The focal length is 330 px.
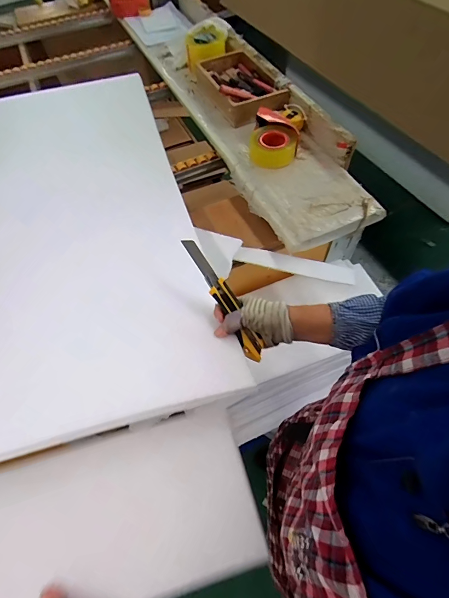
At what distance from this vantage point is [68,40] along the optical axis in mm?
1543

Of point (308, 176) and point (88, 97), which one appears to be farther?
point (88, 97)

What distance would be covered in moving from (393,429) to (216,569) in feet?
0.95

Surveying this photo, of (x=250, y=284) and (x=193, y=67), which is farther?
(x=193, y=67)

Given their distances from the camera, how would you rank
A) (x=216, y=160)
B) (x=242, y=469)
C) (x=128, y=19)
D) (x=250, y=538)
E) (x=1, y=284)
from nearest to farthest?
1. (x=250, y=538)
2. (x=242, y=469)
3. (x=1, y=284)
4. (x=216, y=160)
5. (x=128, y=19)

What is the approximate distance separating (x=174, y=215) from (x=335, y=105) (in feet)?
6.77

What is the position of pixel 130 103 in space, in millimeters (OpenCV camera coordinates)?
(-289, -598, 1009)

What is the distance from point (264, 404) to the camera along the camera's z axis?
2.992 feet

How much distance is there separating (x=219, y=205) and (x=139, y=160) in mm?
364

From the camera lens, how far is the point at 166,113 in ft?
6.23

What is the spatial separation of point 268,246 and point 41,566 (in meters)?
0.68

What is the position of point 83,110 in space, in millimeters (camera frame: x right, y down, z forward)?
(-451, -603, 1056)

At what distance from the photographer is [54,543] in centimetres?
43.3

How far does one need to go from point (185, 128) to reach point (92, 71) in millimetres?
564

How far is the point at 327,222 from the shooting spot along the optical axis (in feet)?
2.46

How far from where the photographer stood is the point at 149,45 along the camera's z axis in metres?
1.23

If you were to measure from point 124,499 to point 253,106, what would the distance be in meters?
0.91

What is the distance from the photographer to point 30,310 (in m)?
0.76

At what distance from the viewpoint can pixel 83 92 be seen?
1036 mm

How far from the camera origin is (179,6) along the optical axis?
50.57 inches

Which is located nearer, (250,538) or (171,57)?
(250,538)

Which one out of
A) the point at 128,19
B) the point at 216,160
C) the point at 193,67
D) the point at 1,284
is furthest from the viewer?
the point at 128,19

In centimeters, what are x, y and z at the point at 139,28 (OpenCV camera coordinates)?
(-31.9, -101.5, 123.9)
